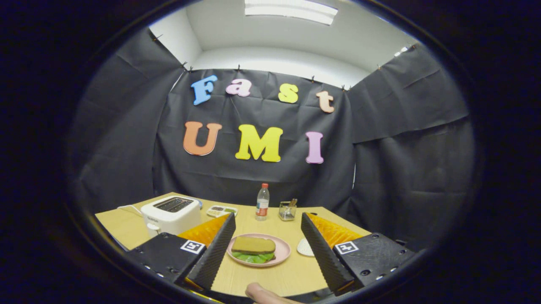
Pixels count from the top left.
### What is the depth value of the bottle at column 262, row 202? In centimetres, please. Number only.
64.4

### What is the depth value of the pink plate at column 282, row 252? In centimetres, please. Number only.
32.7

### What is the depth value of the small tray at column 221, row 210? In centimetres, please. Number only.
66.5

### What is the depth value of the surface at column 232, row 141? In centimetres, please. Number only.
105.8

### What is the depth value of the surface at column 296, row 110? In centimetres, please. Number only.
118.5

